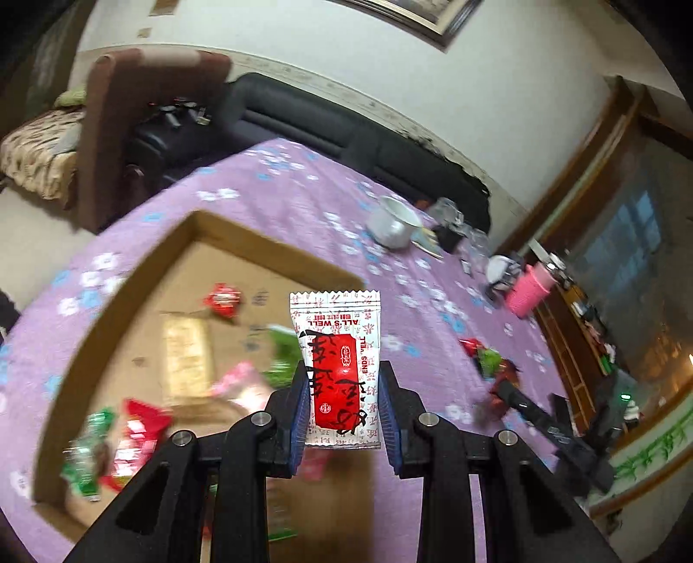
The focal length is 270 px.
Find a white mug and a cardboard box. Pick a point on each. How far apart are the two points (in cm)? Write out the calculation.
White mug: pixel (392, 223), depth ≈ 40.9 cm
Cardboard box: pixel (129, 282), depth ≈ 15.7 cm
Gap in the image plane ≈ 26.7 cm
Depth gap = 40.9 - 15.7 = 25.2 cm
Total distance = sqrt(gap in the image plane^2 + depth gap^2) = sqrt(26.7^2 + 25.2^2) = 36.7 cm
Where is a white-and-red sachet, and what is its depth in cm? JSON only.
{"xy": [335, 368], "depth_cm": 11.0}
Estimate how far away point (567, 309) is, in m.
0.925
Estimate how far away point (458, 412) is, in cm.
28.0
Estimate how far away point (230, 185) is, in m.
0.344
